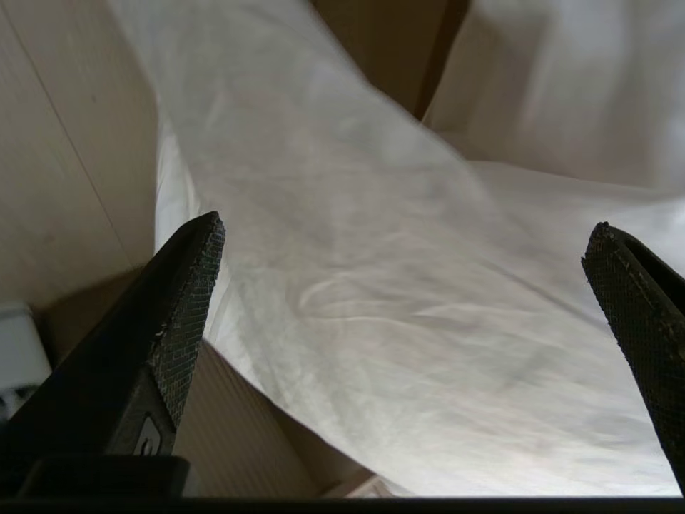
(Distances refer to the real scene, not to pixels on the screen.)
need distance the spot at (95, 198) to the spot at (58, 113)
139 millimetres
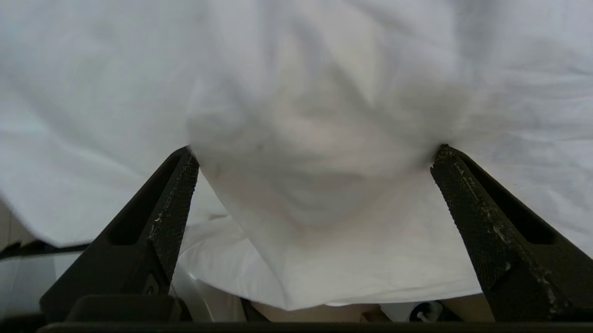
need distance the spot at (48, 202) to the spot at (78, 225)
21 millimetres
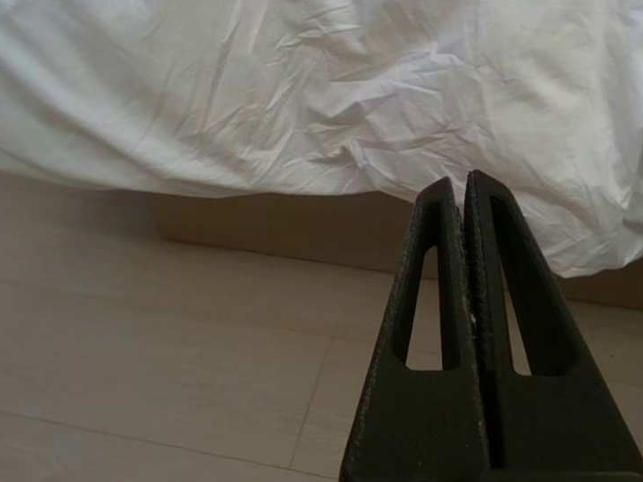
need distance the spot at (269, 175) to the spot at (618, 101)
347 millimetres
